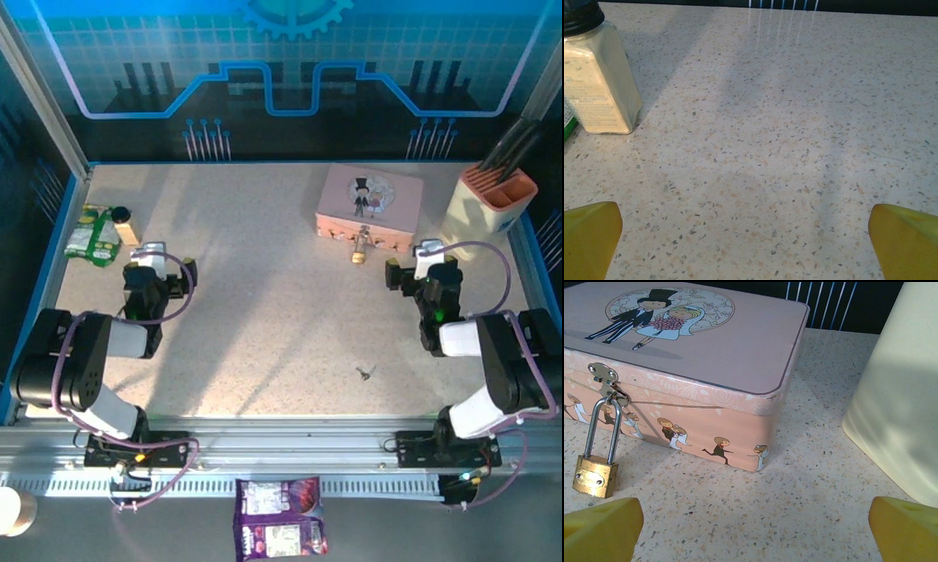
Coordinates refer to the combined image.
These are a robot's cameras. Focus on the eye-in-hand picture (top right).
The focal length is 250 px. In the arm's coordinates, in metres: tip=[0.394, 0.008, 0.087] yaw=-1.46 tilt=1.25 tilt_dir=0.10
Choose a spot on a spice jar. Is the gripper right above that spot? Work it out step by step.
Spice jar: at (590, 81)
Going straight down, the gripper lands at: (737, 273)
Offset right in the image ~ -0.108 m
Offset up in the image ~ 0.101 m
Image right, in the arm's axes = (cos(yaw), sin(yaw)) = (cos(-1.46), sin(-1.46)) = (0.111, -0.994)
Image up, in the arm's axes = (-sin(yaw), cos(yaw)) = (0.994, 0.111)
Move = offset right * image right + offset up * image up = -0.108 * (0.111, -0.994) + 0.101 * (0.994, 0.111) = (0.088, 0.119) m
Goal = tip + move = (0.394, 0.008) + (0.088, 0.119) = (0.482, 0.127) m
Length of the move = sqrt(0.088**2 + 0.119**2) = 0.148 m
Lined up (within 0.02 m)? 0.148 >= 0.02, so no
